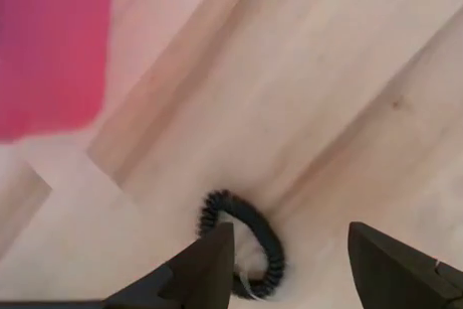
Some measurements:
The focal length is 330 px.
[INFO] the black spring keychain seen at (222, 200) left-right relation to gripper: Left.
[INFO] horizontal and vertical end effector correction for the pink tray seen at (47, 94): Left 10.2 cm, then up 4.4 cm.
[INFO] jaw tips to the black spring keychain seen at (222, 200) forward along the tool axis: 5.6 cm.
[INFO] the pink tray depth (from camera): 13.7 cm.
